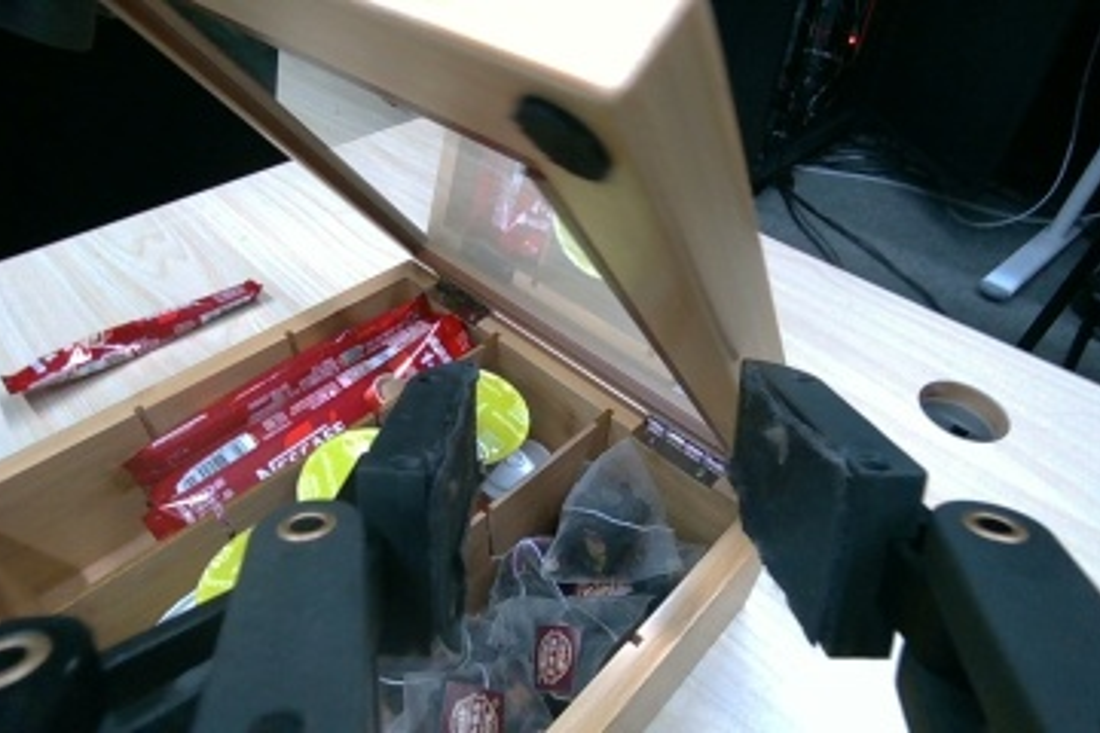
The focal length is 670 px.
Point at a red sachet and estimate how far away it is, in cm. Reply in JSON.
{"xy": [190, 496], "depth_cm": 24.9}
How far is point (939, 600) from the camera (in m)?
0.06
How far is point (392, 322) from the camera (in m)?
0.32
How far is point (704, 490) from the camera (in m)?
0.26
